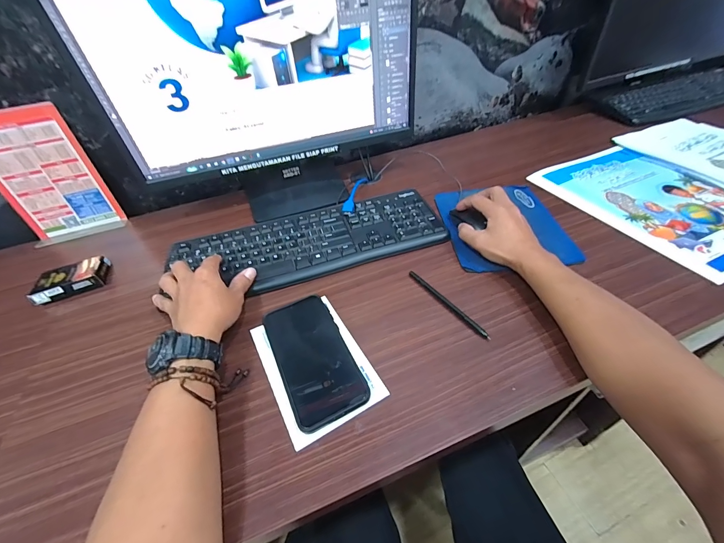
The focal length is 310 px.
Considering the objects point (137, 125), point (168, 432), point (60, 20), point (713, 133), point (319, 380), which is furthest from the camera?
point (713, 133)

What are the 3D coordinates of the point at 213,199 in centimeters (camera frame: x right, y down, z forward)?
(-31.9, -15.4, 67.2)

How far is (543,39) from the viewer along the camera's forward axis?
2.433 feet

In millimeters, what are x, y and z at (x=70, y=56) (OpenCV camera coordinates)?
(-381, -282, 410)

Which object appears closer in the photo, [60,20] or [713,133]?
[60,20]

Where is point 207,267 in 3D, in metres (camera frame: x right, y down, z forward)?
(-0.197, -0.005, 0.401)

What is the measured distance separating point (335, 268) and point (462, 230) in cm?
19.8

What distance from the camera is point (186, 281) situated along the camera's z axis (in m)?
0.38

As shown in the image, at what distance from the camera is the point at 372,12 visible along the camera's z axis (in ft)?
1.58

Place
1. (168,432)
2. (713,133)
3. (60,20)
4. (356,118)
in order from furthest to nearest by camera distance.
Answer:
(713,133), (356,118), (60,20), (168,432)

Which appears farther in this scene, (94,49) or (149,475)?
(94,49)

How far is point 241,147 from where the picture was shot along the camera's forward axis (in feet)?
1.79

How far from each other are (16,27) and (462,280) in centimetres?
72.8

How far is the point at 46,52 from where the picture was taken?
1.549ft

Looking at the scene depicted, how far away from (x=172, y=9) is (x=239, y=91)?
0.379 ft

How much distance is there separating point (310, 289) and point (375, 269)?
10.1cm

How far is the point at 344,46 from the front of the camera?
0.50m

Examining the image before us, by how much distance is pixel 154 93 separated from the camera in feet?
1.51

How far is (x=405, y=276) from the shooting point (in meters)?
0.46

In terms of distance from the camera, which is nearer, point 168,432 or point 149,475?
point 149,475

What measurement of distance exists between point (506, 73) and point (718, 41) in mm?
637

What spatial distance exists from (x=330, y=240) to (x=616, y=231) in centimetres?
44.9

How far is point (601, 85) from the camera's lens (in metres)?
0.80
